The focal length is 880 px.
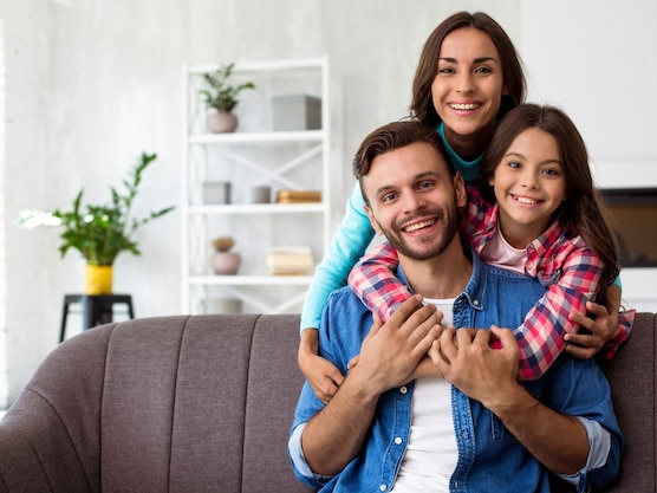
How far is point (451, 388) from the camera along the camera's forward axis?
1.69m

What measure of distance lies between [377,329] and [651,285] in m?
3.04

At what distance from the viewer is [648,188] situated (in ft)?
14.5

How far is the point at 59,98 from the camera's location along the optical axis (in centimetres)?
564

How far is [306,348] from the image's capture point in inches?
71.9

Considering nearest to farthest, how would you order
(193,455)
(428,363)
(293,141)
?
(428,363)
(193,455)
(293,141)

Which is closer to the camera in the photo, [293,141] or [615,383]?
[615,383]

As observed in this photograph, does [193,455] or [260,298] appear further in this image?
[260,298]

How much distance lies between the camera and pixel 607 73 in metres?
4.43

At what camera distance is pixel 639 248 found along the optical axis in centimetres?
446

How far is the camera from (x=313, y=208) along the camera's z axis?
4895mm

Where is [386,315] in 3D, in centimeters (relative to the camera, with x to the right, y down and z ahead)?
(11, 13, 173)

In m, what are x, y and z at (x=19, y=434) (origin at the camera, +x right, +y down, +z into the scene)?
(-0.67, 0.41, 1.91)

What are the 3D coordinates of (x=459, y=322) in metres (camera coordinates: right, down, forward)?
(0.26, 0.15, 1.75)

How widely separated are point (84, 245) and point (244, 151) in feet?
3.61

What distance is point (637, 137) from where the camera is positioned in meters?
4.40

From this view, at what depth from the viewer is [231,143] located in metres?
5.31

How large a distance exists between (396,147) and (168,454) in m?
0.86

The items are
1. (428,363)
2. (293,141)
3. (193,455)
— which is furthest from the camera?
(293,141)

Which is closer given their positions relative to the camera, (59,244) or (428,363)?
(428,363)

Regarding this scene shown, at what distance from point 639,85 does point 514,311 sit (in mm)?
3042

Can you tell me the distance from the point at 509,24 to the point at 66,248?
9.20 feet

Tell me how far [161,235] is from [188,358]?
351 centimetres
